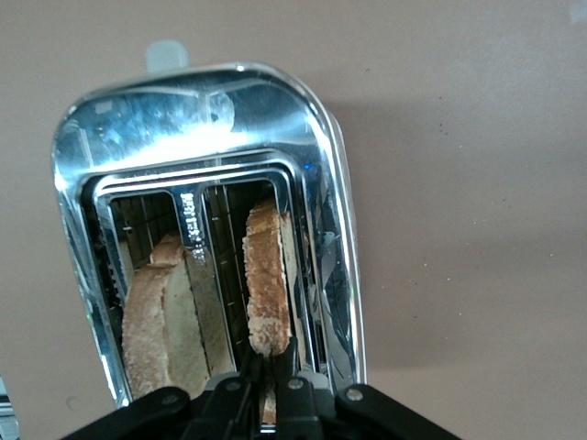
closer: the spot at pixel (x=572, y=66) or the spot at pixel (x=56, y=95): spot at pixel (x=572, y=66)
lens-to-spot at pixel (x=264, y=317) distance (inches): 5.7
the spot at pixel (x=369, y=142) camera range (inches): 13.0
the spot at pixel (x=189, y=284) camera distance (inches): 7.2
